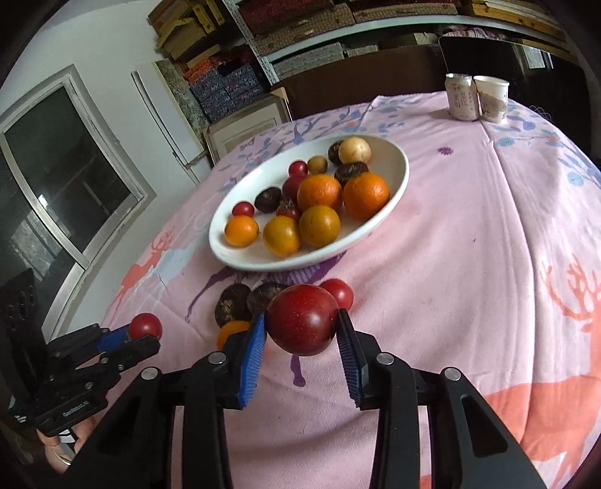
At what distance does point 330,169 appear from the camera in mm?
312

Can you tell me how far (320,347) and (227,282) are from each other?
0.169m

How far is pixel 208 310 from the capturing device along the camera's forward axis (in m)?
0.236

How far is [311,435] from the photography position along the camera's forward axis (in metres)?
0.116

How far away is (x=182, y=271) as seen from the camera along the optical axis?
309 millimetres

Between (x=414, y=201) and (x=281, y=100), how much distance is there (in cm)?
116.7

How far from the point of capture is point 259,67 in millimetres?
1019

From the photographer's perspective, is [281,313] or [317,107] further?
[317,107]

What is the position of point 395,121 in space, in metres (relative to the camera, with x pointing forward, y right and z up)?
(0.379, 0.186, 0.270)

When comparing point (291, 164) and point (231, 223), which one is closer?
point (231, 223)

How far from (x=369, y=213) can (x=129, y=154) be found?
4.679 ft

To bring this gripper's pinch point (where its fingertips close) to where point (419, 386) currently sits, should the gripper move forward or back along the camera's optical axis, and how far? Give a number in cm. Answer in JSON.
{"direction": "back", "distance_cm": 6.5}

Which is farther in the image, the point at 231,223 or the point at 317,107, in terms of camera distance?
the point at 317,107

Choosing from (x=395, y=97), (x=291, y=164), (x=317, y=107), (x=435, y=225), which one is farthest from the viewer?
(x=317, y=107)

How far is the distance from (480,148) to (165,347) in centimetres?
49.2

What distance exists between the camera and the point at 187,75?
1.108 metres

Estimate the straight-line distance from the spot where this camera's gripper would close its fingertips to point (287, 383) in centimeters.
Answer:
6.1

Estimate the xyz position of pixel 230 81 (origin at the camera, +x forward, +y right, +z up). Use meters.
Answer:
(1.127, -0.466, 1.127)

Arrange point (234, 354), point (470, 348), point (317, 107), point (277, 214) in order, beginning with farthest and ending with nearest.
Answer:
point (317, 107) → point (277, 214) → point (470, 348) → point (234, 354)

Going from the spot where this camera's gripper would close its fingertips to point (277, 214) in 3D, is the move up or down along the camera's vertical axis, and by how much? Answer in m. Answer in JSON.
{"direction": "up", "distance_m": 0.081}

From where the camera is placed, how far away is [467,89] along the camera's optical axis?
25.0 centimetres

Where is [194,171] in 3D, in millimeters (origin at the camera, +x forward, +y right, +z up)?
(1391, -739, 582)

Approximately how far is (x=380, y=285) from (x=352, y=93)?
1.166 meters

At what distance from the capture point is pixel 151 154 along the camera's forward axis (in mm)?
1091

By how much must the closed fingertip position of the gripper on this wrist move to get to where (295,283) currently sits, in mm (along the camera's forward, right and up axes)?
(83, -8, 12)

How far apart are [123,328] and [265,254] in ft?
0.533

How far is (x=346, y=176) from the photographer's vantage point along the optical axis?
246mm
